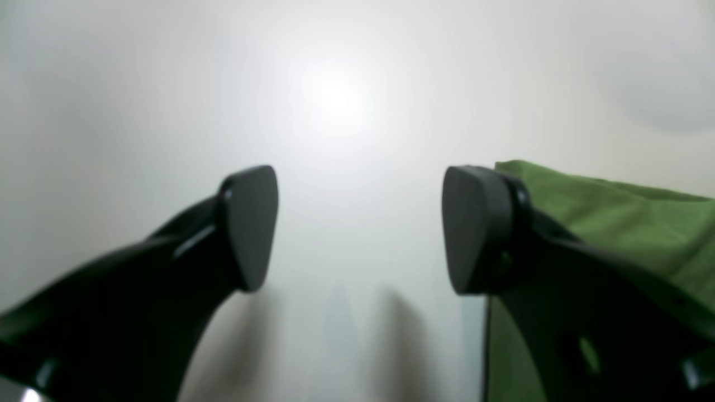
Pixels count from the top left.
measured distance the point at <293, 229> to the point at <503, 97> (millimeters) ... 160
more remote of the point at <503, 97> and the point at <317, 147> ... point at <503, 97>
the point at <457, 384> distance from lens (millimeters) ... 151
